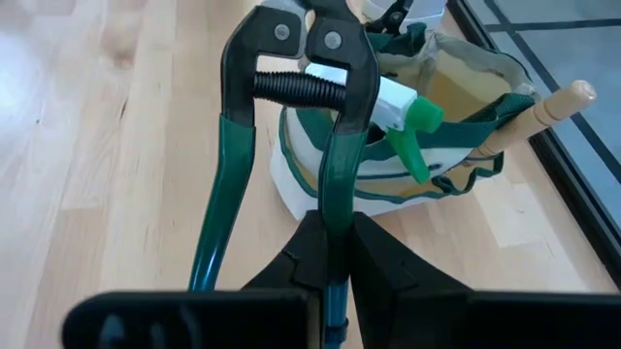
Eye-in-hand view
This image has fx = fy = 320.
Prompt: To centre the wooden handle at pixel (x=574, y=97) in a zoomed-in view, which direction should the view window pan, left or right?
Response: right

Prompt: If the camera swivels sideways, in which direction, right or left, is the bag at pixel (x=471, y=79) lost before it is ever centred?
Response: left

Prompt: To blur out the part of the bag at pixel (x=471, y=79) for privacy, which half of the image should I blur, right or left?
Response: right

